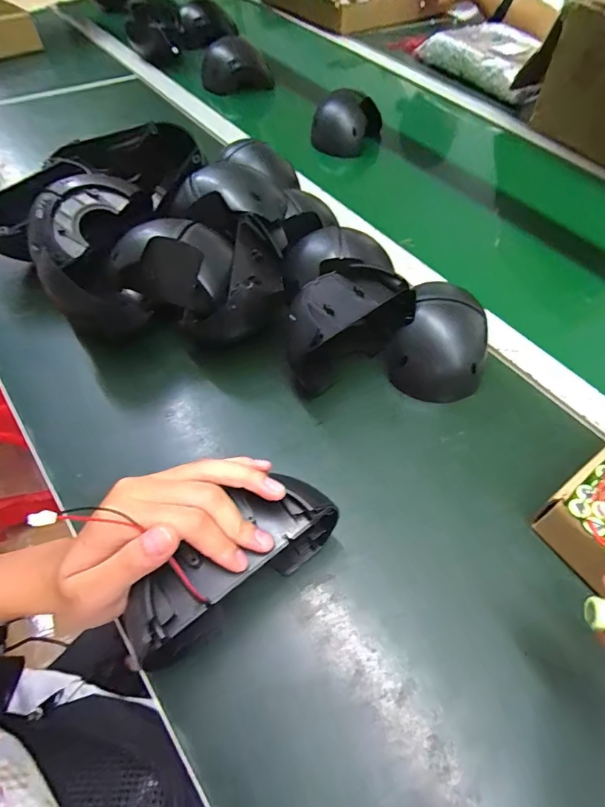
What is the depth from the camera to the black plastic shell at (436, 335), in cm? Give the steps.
Opposite edges: (436, 281), (436, 403)
Physical size across the line of sight ≈ 11.6 cm
Size in pixels = 403 - 281 = 122 px
Focal length ≈ 420 px
Distance from the camera = focal length * physical size / size in pixels = 420 * 11.6 / 122 = 39.9 cm
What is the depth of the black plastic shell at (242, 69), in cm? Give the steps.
Opposite edges: (200, 76), (273, 76)
Physical size across the line of sight ≈ 13.3 cm
Size in pixels = 273 - 200 = 73 px
Distance from the camera = focal length * physical size / size in pixels = 420 * 13.3 / 73 = 76.5 cm
